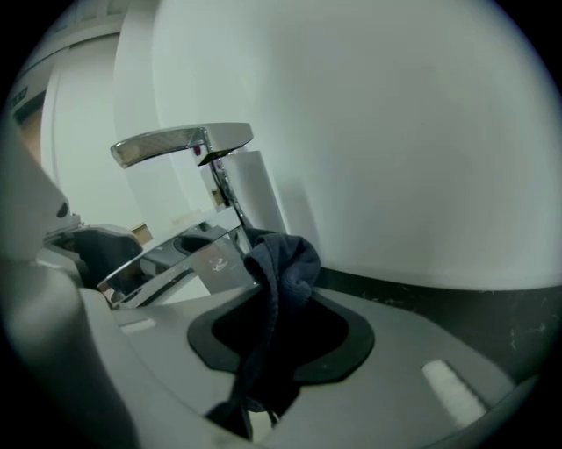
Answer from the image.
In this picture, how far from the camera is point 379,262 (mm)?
132 mm
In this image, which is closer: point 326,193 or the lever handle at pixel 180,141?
The lever handle at pixel 180,141
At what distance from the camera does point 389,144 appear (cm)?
8.1 cm
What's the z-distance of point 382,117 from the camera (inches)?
2.9 in
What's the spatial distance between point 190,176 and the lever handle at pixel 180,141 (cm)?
36.4 cm
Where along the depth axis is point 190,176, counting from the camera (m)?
0.348 m
